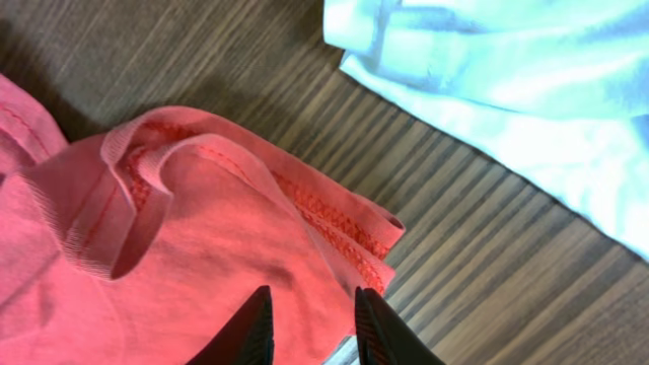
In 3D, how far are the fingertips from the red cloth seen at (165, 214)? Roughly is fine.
The distance separating the red cloth seen at (165, 214) from the fingertips is 7 cm.
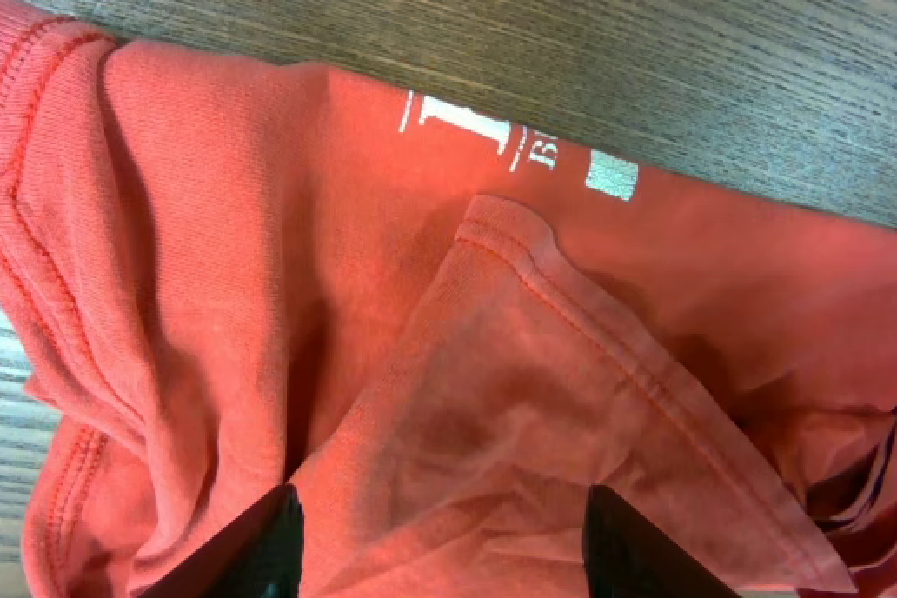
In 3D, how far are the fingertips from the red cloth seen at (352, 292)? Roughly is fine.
The distance separating the red cloth seen at (352, 292) from the fingertips is 7 cm.
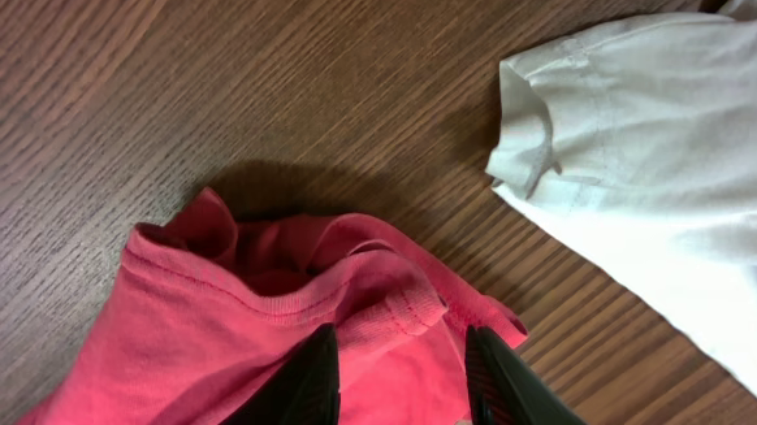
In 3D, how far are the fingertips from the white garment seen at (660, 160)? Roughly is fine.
The distance separating the white garment seen at (660, 160) from the fingertips is 11 cm.
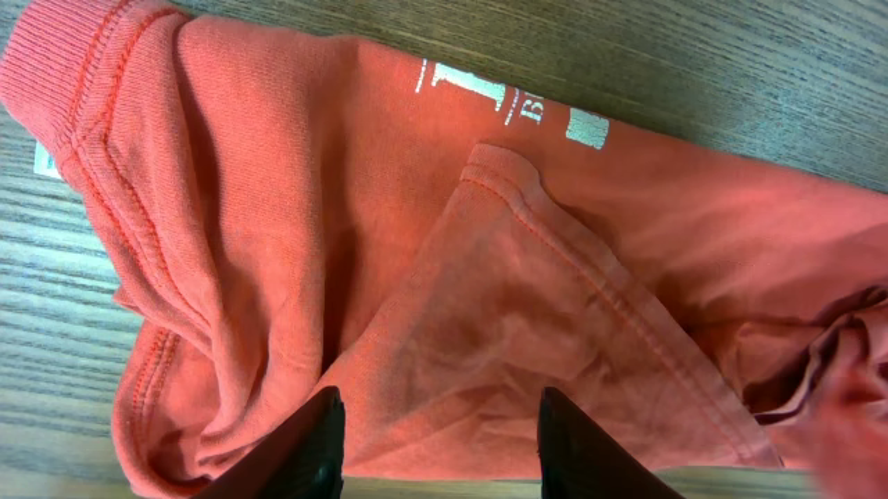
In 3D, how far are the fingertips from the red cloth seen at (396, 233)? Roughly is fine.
The distance separating the red cloth seen at (396, 233) from the fingertips is 7 cm.
